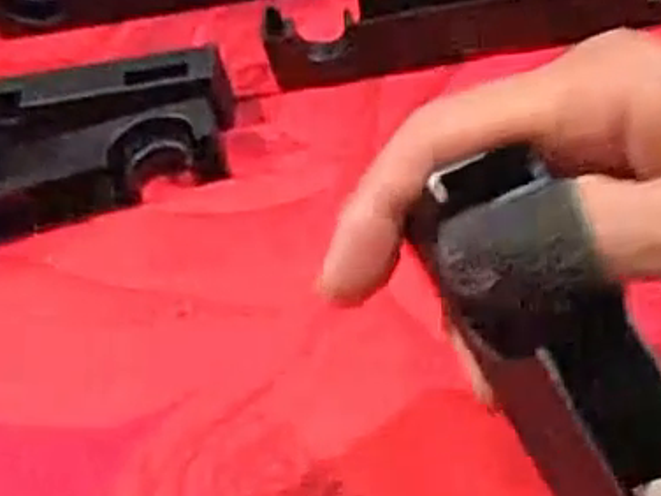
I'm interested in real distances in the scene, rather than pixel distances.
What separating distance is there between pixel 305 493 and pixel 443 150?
147 millimetres

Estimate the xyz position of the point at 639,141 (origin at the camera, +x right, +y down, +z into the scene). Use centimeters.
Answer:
(6.5, -2.2, 20.9)

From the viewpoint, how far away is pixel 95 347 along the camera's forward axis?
378 millimetres

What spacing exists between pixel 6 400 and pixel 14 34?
233 mm

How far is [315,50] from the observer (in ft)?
1.479

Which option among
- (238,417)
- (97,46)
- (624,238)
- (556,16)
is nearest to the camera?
(624,238)

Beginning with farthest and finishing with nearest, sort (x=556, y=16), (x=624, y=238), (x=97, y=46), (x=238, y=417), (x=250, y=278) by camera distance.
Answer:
(x=97, y=46), (x=556, y=16), (x=250, y=278), (x=238, y=417), (x=624, y=238)

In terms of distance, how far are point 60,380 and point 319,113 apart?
15.3 cm

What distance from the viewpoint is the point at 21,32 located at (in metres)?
0.535

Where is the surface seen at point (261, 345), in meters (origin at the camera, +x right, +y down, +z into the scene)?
(-0.023, 0.033, 0.361)

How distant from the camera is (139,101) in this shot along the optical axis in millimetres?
434

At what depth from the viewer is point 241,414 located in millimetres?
346

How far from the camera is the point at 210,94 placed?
43.5cm

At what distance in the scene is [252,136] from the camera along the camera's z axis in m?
0.443

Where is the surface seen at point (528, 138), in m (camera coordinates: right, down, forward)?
(0.041, -0.023, 0.212)

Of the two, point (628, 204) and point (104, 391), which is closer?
point (628, 204)

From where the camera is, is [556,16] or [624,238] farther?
[556,16]

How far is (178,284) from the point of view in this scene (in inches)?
15.42

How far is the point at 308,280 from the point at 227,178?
0.249ft

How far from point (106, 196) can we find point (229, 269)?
0.229 ft

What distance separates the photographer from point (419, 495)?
0.310 metres

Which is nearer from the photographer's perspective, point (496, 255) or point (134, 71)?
point (496, 255)
